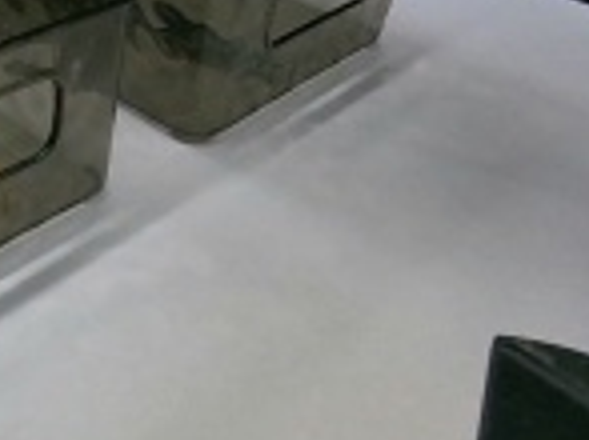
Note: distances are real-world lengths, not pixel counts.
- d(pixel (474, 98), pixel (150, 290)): 0.212m
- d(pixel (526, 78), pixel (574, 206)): 0.102m
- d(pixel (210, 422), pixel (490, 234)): 0.151m
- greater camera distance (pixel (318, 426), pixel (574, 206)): Pixel (574, 206)
